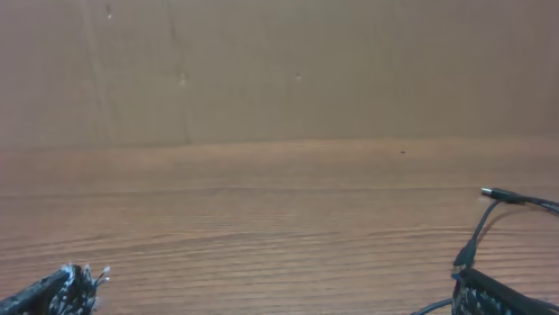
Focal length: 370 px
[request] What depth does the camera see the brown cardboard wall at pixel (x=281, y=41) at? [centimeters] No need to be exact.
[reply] ~58cm.
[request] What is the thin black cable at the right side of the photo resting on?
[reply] The thin black cable is resting on the brown wooden-looking table.
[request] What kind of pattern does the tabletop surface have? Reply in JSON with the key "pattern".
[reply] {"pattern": "wood grain"}
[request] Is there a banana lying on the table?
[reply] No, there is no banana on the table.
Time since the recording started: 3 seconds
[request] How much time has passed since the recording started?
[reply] 3 seconds have passed since the recording started.
